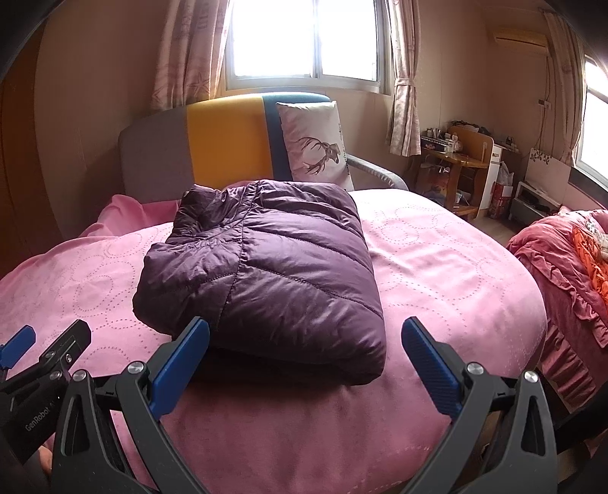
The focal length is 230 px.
Q: How far is the pink bedspread located at [437, 258] away from the spot at pixel [226, 330]?
A) 135.1 centimeters
B) 37.9 centimeters
C) 71.5 centimeters
D) 255.0 centimeters
A: B
Q: Which one is farther, camera-wise: the pink bedspread located at [437, 258] or the headboard located at [224, 141]?
A) the pink bedspread
B) the headboard
A: B
Q: The spot at pixel [226, 330] — depth?
A) 15.7 centimeters
B) 9.7 centimeters
C) 25.4 centimeters
A: A
Q: Is the spot at pixel [392, 299] out past 70 centimeters from the camera?
A) Yes
B) No
A: B
Q: Is the separation between the spot at pixel [500, 302] and the camera under 50 centimeters?
A) No
B) Yes
A: B
Q: Is the spot at pixel [402, 154] nearer than 71 centimeters to the camera or not?
A) No
B) Yes
A: A
Q: Distance of the spot at pixel [268, 96] relative to the headboard located at [224, 141]?
A) 33.1 centimeters
B) 19.4 centimeters
A: A
